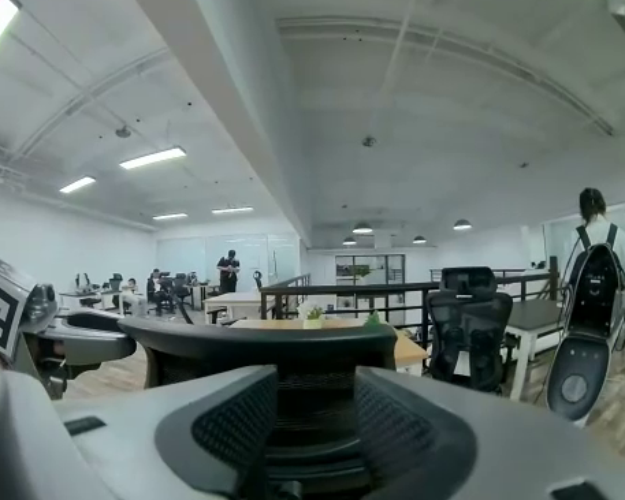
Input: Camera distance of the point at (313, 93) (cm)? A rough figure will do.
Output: Approximately 238 centimetres.
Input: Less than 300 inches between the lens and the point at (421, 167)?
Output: Yes
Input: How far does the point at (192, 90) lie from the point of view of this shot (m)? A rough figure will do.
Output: It's roughly 2.08 metres from the lens.
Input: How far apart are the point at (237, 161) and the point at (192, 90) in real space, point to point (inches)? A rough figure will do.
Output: roughly 77 inches
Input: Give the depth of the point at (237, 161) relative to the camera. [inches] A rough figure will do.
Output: Estimated at 159 inches.
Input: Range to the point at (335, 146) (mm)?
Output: I'd estimate 3607 millimetres.
